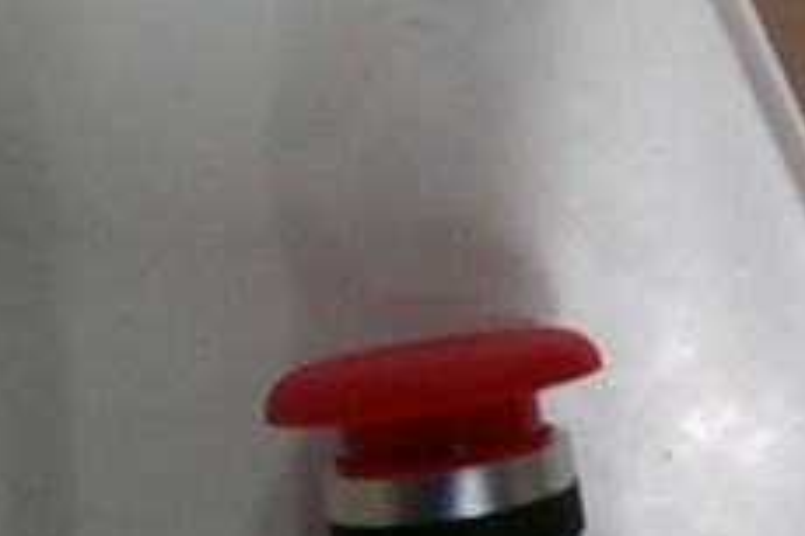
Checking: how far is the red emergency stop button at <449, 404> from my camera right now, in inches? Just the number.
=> 5.8
